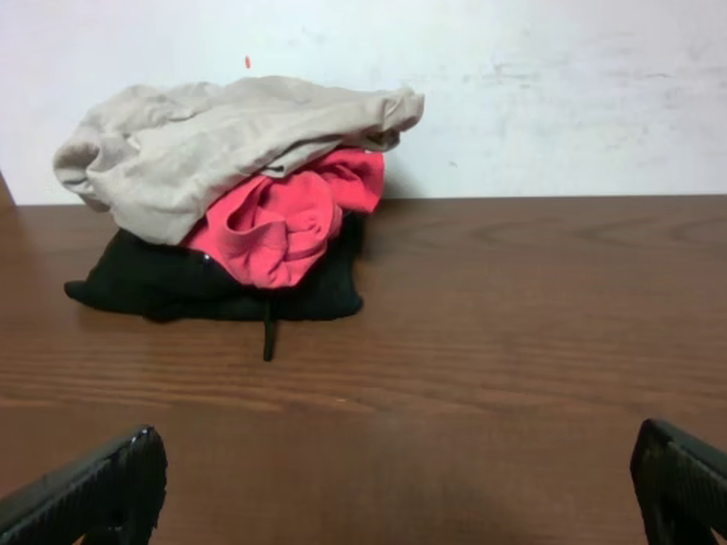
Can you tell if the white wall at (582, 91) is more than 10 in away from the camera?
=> Yes
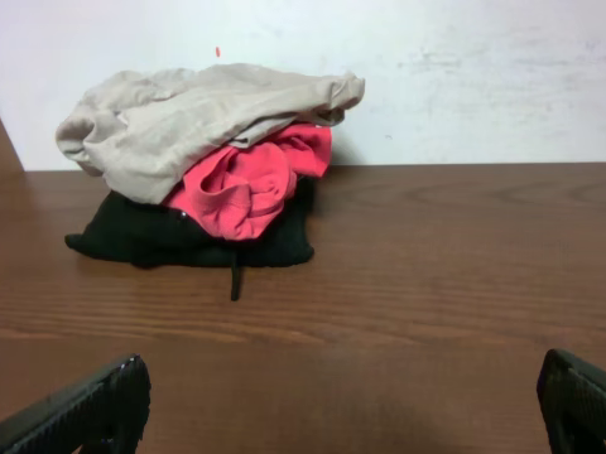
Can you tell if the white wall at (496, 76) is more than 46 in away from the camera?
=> No
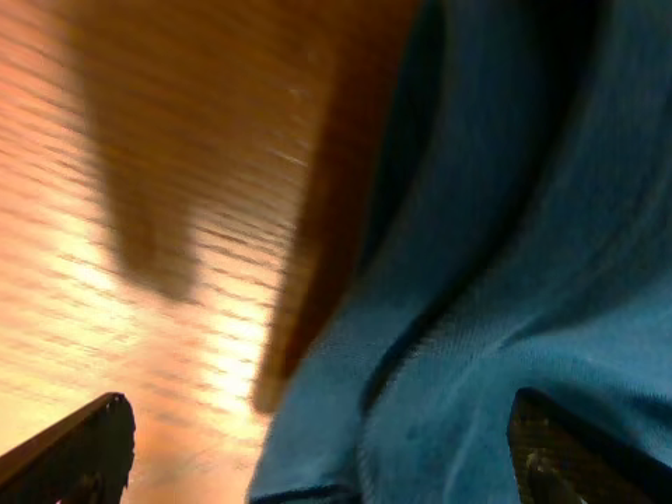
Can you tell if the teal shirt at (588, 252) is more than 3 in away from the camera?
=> Yes
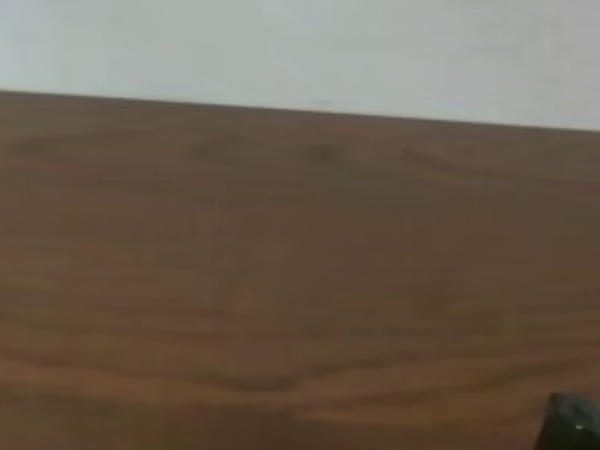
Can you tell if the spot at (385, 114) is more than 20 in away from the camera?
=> Yes
